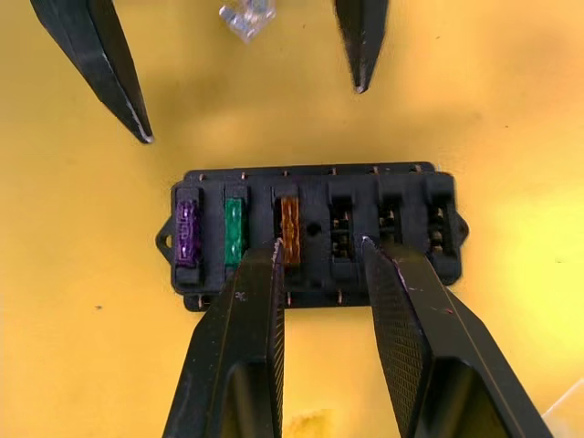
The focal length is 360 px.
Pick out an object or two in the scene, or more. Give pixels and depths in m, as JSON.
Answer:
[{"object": "fuse box", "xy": [310, 235], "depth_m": 0.110}]

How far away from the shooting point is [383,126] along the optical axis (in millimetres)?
139

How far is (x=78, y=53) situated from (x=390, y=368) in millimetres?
111

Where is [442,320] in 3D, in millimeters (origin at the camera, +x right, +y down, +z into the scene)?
(26, 18, 63)

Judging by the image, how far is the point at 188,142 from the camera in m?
0.139

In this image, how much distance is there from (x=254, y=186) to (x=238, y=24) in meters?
0.079

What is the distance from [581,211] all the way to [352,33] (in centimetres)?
10.9

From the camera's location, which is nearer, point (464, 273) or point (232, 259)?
point (232, 259)

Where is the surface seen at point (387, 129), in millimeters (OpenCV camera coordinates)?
(37, -35, 139)

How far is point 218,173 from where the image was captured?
0.130 meters

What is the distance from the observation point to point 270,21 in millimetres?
147

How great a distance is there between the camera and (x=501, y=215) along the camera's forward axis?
134mm

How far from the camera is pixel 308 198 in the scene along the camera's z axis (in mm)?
111

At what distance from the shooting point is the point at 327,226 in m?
0.109

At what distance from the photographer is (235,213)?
107mm

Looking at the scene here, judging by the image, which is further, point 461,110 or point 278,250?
point 461,110

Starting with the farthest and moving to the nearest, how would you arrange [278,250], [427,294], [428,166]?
[428,166] → [278,250] → [427,294]

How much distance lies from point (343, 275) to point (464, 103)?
3.51 inches
